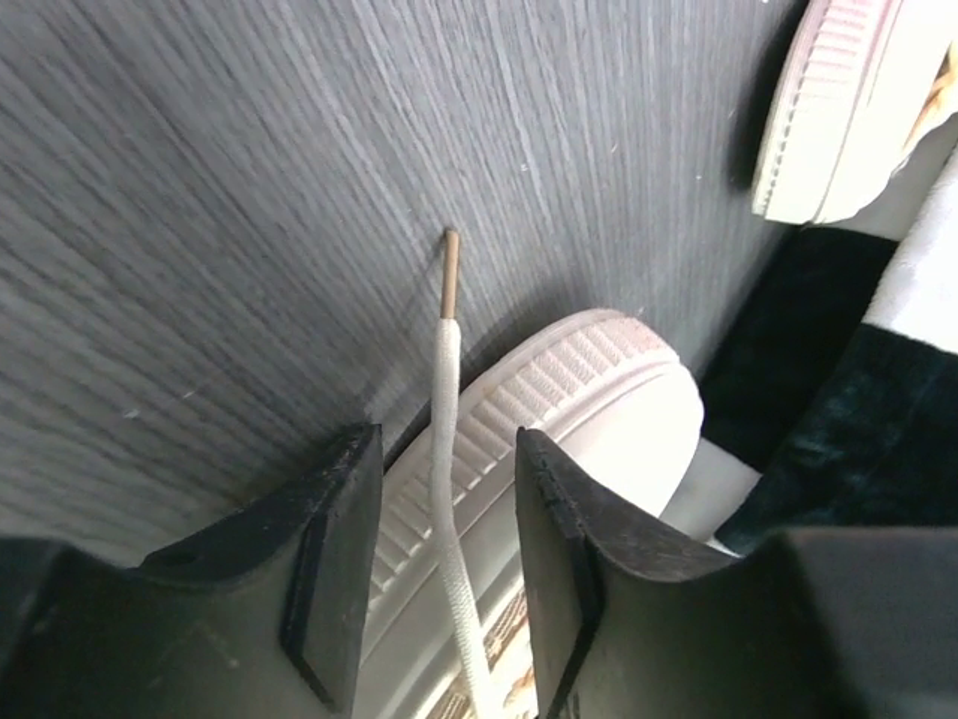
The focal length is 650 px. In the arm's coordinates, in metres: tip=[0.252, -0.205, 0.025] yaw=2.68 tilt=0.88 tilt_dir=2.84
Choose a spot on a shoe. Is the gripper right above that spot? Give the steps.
Shoe: at (895, 63)
Where the gripper would land: (442, 440)
Error right in the image ≈ 0.193 m
Error up in the image ≈ 0.043 m
Image right, in the arm's axes = (cos(yaw), sin(yaw)) = (cos(2.68), sin(2.68)) = (-0.895, 0.445)
Image up, in the arm's axes = (-sin(yaw), cos(yaw)) = (-0.445, -0.895)
Move = error right · image right + error up · image up = 0.193 · (-0.895, 0.445) + 0.043 · (-0.445, -0.895) = (-0.192, 0.047) m
New position = tip + move = (0.252, -0.205) + (-0.192, 0.047) = (0.060, -0.158) m
Distance to move = √((-0.192)² + 0.047²) = 0.198 m
Lined up (within 0.02 m)? 0.198 ≥ 0.02, so no
